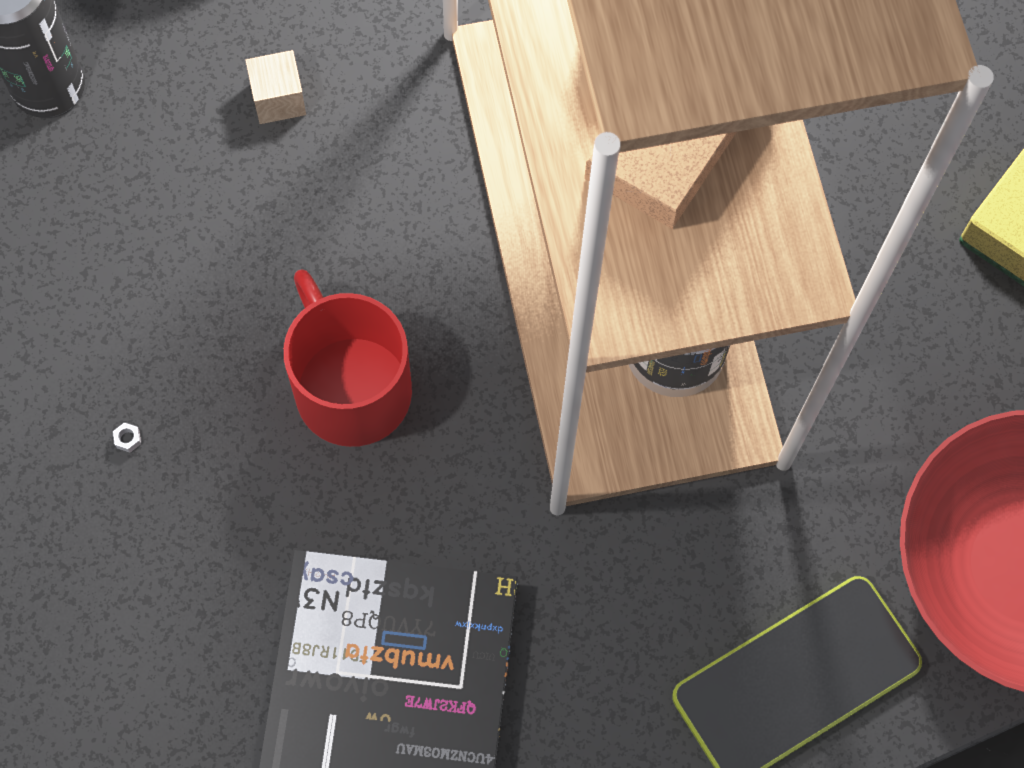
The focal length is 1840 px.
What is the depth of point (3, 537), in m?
1.200
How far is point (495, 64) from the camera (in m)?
1.313
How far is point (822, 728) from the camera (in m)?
1.157
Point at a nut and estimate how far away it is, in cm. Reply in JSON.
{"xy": [123, 430], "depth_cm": 122.0}
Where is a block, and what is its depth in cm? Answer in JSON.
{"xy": [276, 87], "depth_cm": 127.8}
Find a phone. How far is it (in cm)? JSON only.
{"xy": [797, 678], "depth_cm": 116.8}
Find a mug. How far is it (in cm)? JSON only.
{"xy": [347, 366], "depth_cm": 124.0}
